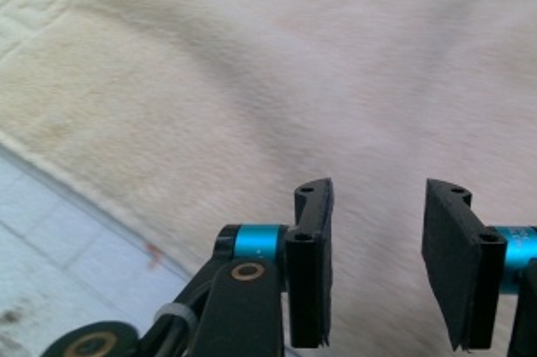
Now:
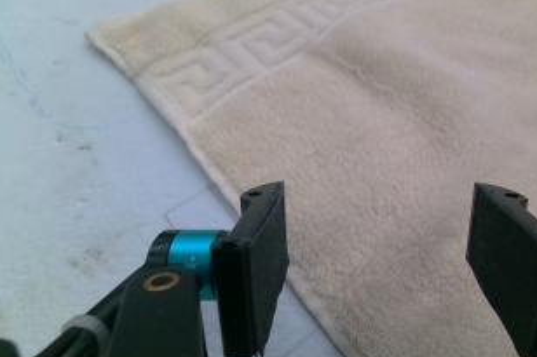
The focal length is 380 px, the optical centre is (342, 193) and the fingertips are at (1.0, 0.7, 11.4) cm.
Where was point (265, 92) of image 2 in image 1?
[35, 53]
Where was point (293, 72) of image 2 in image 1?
[63, 28]
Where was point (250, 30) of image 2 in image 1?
out of view
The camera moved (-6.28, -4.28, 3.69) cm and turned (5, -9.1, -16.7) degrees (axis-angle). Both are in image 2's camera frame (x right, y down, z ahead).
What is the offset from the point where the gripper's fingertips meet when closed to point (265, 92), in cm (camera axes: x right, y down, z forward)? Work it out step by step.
Same point in image 1: (35, 53)
Lens distortion: small
With the camera's turn undone = (35, 53) rotated by (-5, 9.1, 16.7) degrees = (171, 37)
Parallax in x = 171 - 265 = -94 px
Pixels from centre = 171 - 342 = -171 px
Depth = (focal length * move right - pixels from centre * move ahead) / parallax = (380 * (-6.28) - (-171) * 3.69) / (-94) = (-2386.4 - (-630.99)) / (-94) = -1755.41 / (-94) = 18.7 cm
Right of the camera = (x - centre x) * depth / focal length = (265 - 342) * 18.7 / 380 = -3.8 cm
Down from the camera = (y - centre y) * depth / focal length = (92 - 193) * 18.7 / 380 = -5.0 cm
From the fingertips = (right, down, depth) - fingertips = (-3.8, -5.0, 18.7) - (1.0, 0.7, 11.4) = (-4.8, -5.7, 7.3) cm
Between the fingers? no
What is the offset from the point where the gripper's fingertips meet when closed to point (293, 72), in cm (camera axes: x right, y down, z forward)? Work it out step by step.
Same point in image 1: (63, 28)
Lens distortion: small
With the camera's turn undone = (63, 28) rotated by (-5, 9.1, 16.7) degrees = (200, 22)
Parallax in x = 200 - 293 = -93 px
Pixels from centre = 200 - 342 = -142 px
Depth = (focal length * move right - pixels from centre * move ahead) / parallax = (380 * (-6.28) - (-142) * 3.69) / (-93) = (-2386.4 - (-523.98)) / (-93) = -1862.42 / (-93) = 20.0 cm
Right of the camera = (x - centre x) * depth / focal length = (293 - 342) * 20.0 / 380 = -2.6 cm
Down from the camera = (y - centre y) * depth / focal length = (72 - 193) * 20.0 / 380 = -6.4 cm
From the fingertips = (right, down, depth) - fingertips = (-2.6, -6.4, 20.0) - (1.0, 0.7, 11.4) = (-3.6, -7.1, 8.6) cm
Between the fingers? no
